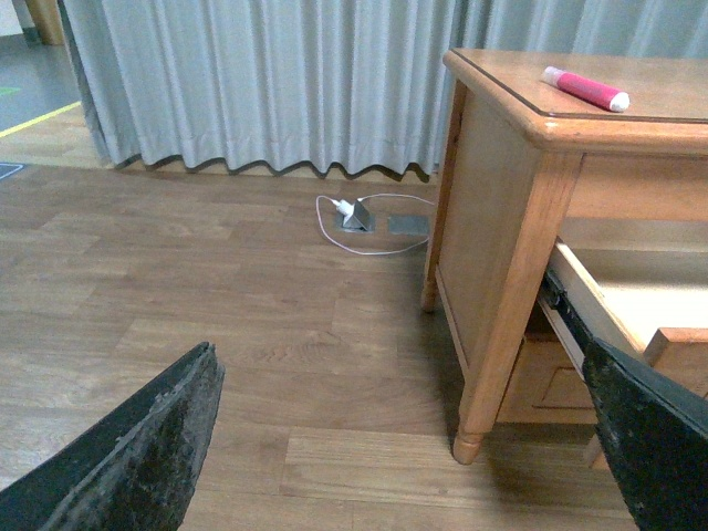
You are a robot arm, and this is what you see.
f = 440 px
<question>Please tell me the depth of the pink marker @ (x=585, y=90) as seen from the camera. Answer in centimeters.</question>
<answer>Approx. 39.7 cm.</answer>
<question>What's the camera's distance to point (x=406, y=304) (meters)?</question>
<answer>Approx. 1.004 m.</answer>
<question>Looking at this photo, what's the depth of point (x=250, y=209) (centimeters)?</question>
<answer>Approx. 138.8 cm.</answer>
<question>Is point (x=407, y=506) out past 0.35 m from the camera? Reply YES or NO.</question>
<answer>YES.</answer>
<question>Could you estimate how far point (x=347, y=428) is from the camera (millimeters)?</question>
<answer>Approx. 719 mm.</answer>
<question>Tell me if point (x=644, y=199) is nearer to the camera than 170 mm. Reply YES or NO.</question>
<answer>NO.</answer>
